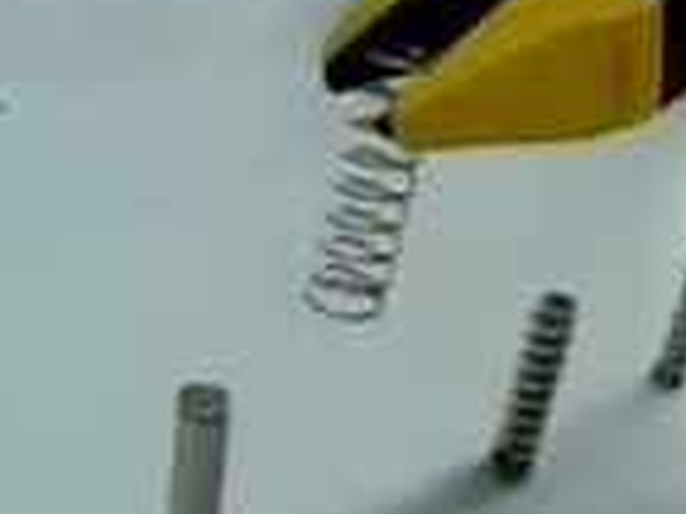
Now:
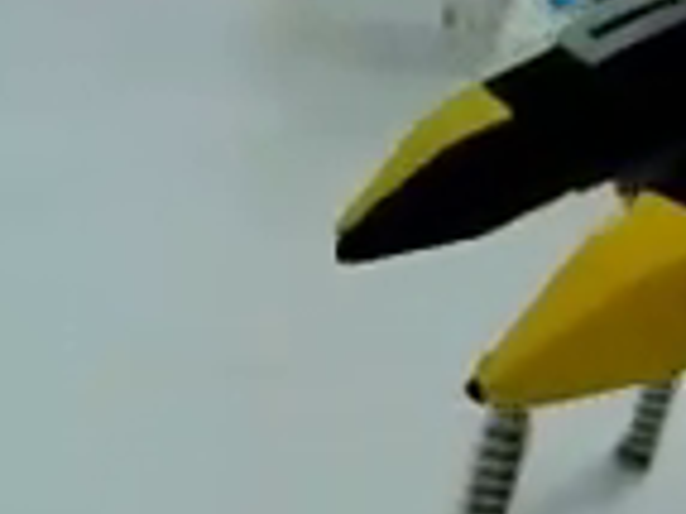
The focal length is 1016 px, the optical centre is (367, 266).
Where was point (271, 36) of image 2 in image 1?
[309, 12]
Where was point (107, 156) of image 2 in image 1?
[156, 111]
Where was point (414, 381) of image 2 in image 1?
[453, 310]
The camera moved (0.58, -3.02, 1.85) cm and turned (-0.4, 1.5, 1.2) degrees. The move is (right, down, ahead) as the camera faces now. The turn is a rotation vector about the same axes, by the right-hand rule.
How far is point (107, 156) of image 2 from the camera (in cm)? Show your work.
In image 1: (156, 111)
Lens distortion: too large to triangulate
Depth ≈ 57.5 cm
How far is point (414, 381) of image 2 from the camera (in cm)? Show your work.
In image 1: (453, 310)
Lens distortion: small
Without the rotation = (453, 310) rotated by (0.4, -1.5, -1.2) degrees = (427, 301)
Parallax in y = 301 − 381 = -80 px
Pixels from centre = 301 − 266 = 35 px
Depth = (focal length × move down − pixels from centre × move ahead) / parallax = (1016 × (-3.02) − 35 × 1.85) / (-80) = (-3068.32 − 64.75) / (-80) = -3133.07 / (-80) = 39.2 cm
